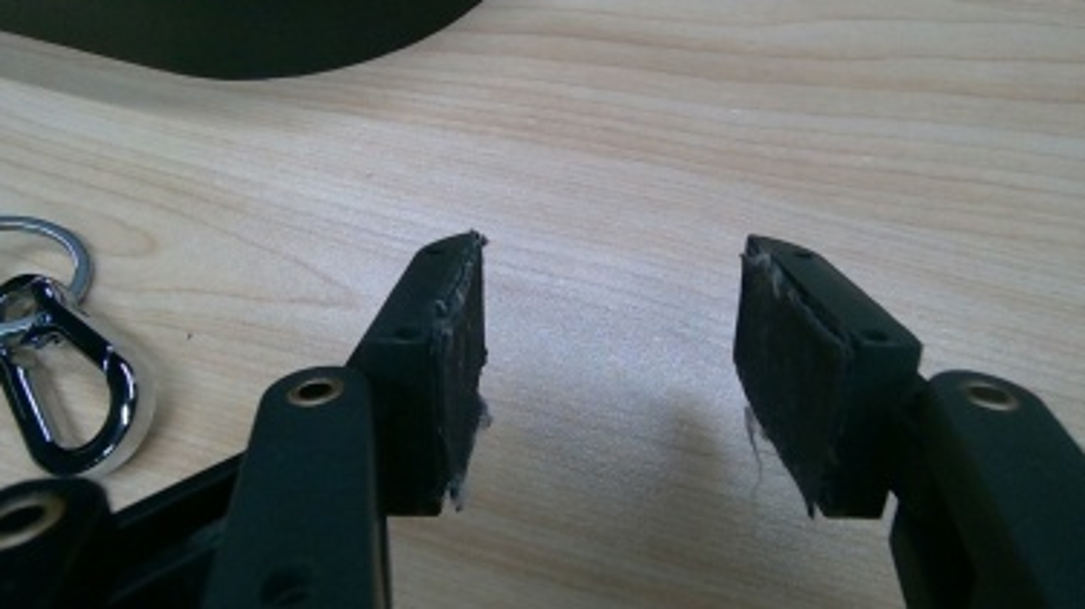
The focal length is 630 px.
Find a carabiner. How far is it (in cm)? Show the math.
Pixel: (33, 298)
Edges: (15, 411), (105, 339)
Span in the image = √((105 - 15)² + (411 - 339)²) = 115 px
True span ≈ 2.1 cm
Depth = focal length × true span / span in the image = 630 × 2.1 / 115 = 11.5 cm
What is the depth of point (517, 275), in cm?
13.5
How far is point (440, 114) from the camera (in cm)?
15.9
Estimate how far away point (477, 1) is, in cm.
17.9
